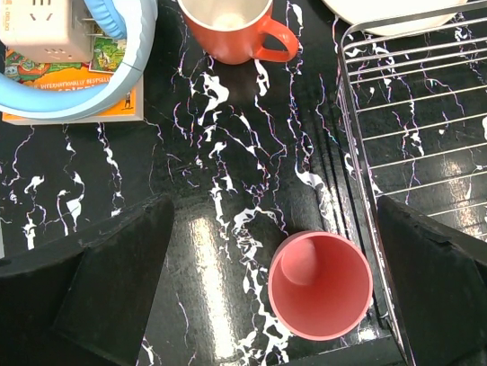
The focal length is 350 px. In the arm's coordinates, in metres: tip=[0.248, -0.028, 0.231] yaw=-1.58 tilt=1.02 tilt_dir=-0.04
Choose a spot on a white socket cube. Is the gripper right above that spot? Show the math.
White socket cube: pixel (41, 20)
Going straight down, the gripper lands at: (265, 203)
Error right in the picture ≈ -0.197 m
Error up in the picture ≈ 0.152 m
Picture right, in the arm's axes = (cos(yaw), sin(yaw)) = (cos(-1.58), sin(-1.58)) = (-0.009, -1.000)
Picture up, in the arm's axes = (-sin(yaw), cos(yaw)) = (1.000, -0.009)
Move = error right × picture right + error up × picture up = -0.197 × (-0.009, -1.000) + 0.152 × (1.000, -0.009) = (0.154, 0.196) m
Target = tip + move = (0.248, -0.028) + (0.154, 0.196) = (0.402, 0.168) m
Length of the move = √(0.154² + 0.196²) = 0.249 m
Lined up (within 0.02 m)? 0.249 ≥ 0.02, so no
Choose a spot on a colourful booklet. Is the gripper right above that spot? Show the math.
Colourful booklet: pixel (74, 83)
Going straight down, the gripper lands at: (265, 203)
Error right in the picture ≈ -0.195 m
Error up in the picture ≈ 0.115 m
Picture right, in the arm's axes = (cos(yaw), sin(yaw)) = (cos(-1.58), sin(-1.58)) = (-0.009, -1.000)
Picture up, in the arm's axes = (-sin(yaw), cos(yaw)) = (1.000, -0.009)
Move = error right × picture right + error up × picture up = -0.195 × (-0.009, -1.000) + 0.115 × (1.000, -0.009) = (0.117, 0.194) m
Target = tip + move = (0.248, -0.028) + (0.117, 0.194) = (0.365, 0.166) m
Length of the move = √(0.117² + 0.194²) = 0.227 m
Lined up (within 0.02 m)? 0.227 ≥ 0.02, so no
